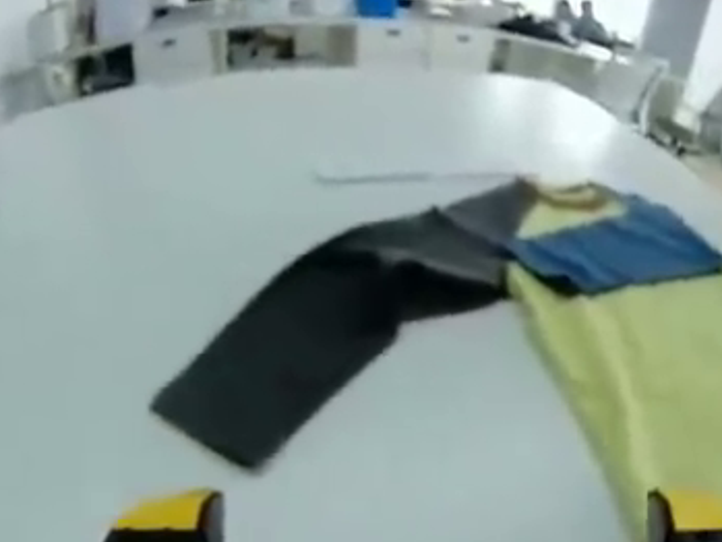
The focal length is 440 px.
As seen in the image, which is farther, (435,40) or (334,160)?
(435,40)

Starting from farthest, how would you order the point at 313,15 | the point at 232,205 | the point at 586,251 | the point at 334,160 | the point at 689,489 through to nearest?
the point at 313,15
the point at 334,160
the point at 232,205
the point at 586,251
the point at 689,489

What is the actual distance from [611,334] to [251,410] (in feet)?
0.884

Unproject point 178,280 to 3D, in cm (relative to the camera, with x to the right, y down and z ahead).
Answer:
(-14.9, 0.5, 33.8)

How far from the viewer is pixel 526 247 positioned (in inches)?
15.24

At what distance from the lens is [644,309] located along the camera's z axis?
329 mm

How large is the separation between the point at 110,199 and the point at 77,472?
33.5cm

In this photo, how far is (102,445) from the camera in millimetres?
216

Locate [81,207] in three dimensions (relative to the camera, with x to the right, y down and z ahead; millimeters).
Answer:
(-327, -79, 432)

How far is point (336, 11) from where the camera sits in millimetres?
2065

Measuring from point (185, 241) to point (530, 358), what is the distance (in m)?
0.309

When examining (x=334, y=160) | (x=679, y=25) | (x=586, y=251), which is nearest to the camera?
(x=586, y=251)

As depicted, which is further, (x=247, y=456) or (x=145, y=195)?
(x=145, y=195)

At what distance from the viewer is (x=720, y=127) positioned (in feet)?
7.676

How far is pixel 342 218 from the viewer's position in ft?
1.371

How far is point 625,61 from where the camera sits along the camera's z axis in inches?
77.72

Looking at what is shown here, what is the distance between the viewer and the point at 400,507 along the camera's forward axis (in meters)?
0.200

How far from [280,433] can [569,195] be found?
0.430m

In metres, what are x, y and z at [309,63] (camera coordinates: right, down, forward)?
(-0.579, -2.085, 4.070)

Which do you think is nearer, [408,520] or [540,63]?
[408,520]

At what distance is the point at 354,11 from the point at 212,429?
2421 mm

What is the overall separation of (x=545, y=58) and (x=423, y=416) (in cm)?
335.4

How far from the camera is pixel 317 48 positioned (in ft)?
13.760
